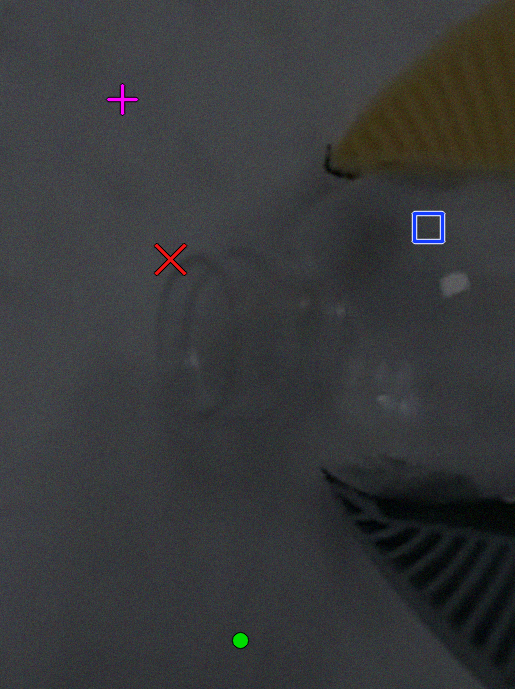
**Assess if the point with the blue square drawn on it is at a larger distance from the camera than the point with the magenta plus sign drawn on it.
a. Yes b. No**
a

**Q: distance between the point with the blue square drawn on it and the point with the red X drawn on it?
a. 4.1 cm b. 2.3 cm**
a

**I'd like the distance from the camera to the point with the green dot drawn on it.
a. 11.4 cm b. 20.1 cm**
a

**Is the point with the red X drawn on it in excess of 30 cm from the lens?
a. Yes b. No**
b

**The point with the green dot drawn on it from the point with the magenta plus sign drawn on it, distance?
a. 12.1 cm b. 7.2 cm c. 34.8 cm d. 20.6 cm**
b

